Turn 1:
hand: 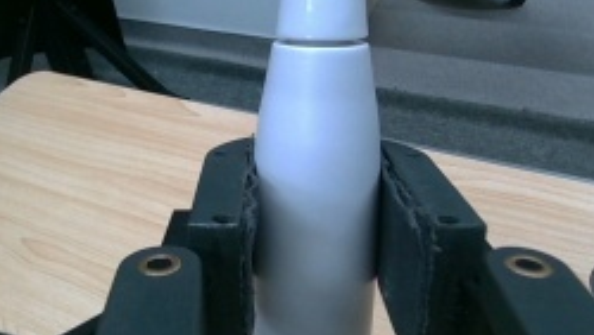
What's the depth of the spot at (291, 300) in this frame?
9.3 cm
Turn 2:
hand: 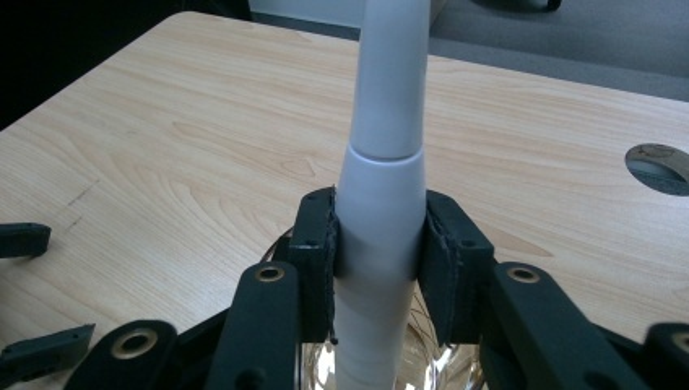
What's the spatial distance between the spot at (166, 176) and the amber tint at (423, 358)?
23.6 cm
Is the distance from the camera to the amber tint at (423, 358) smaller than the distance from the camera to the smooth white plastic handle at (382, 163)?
No
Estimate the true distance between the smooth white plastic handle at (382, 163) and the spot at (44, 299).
26.9 cm
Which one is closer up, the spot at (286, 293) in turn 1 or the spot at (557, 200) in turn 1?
The spot at (286, 293) in turn 1
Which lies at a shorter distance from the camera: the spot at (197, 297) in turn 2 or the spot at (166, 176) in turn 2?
The spot at (197, 297) in turn 2
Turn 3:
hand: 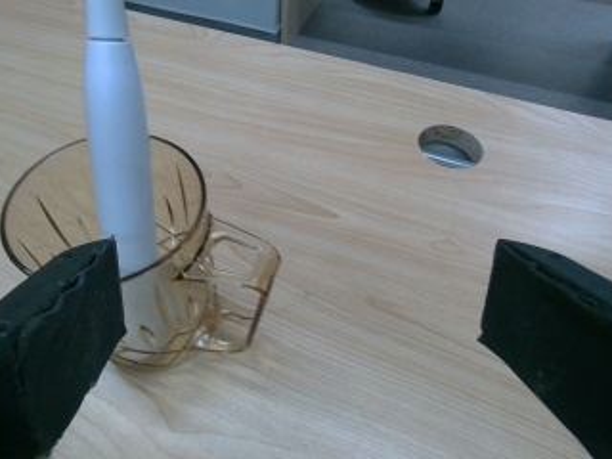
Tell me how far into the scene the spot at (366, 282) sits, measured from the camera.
25.9 cm
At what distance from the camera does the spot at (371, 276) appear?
26.1 cm
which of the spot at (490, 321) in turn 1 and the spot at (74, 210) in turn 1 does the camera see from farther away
The spot at (74, 210) in turn 1
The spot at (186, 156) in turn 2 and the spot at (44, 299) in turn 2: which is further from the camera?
The spot at (186, 156) in turn 2
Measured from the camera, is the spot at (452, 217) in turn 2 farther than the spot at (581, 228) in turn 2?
No
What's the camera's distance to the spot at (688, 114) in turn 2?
28.1 cm
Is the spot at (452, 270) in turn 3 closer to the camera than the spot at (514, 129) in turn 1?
Yes
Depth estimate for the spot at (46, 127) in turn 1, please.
44.9 cm
